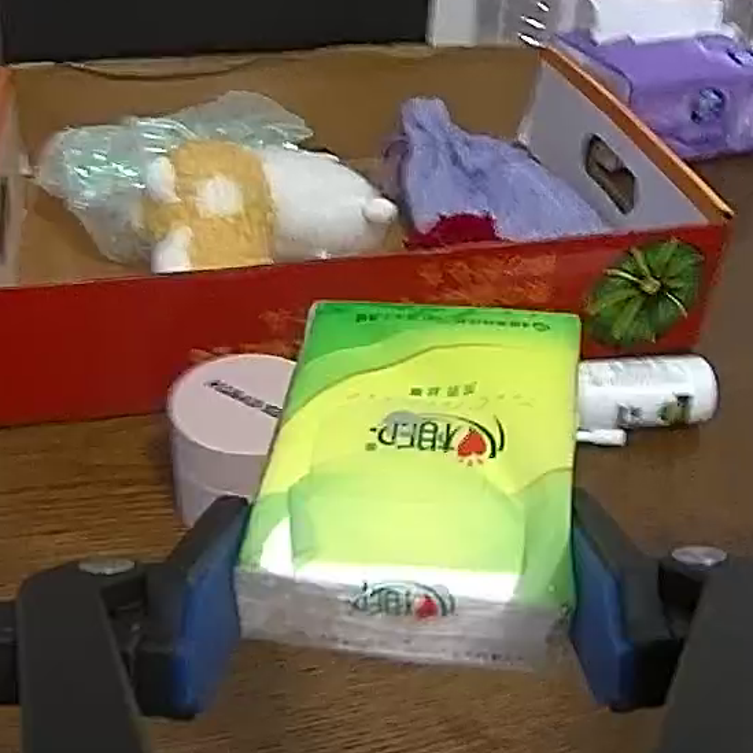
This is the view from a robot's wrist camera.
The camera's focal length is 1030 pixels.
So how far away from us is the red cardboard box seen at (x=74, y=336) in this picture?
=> 38.1 centimeters.
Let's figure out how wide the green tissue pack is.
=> 4.4 centimeters.
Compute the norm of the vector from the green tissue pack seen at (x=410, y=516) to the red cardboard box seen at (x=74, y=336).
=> 27.4 centimeters.
